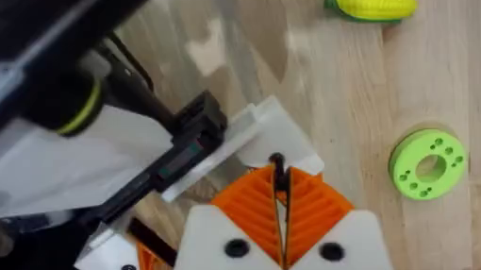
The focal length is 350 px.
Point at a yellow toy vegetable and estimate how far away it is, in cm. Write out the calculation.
Location: (381, 8)
Opposite edges: (325, 7), (415, 7)
Size in the image = 415 - 325 = 90 px
True size ~ 8.7 cm
Depth = focal length * true size / size in the image = 350 * 8.7 / 90 = 33.8 cm
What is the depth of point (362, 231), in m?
0.15
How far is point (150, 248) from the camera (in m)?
0.24
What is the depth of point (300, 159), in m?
0.22
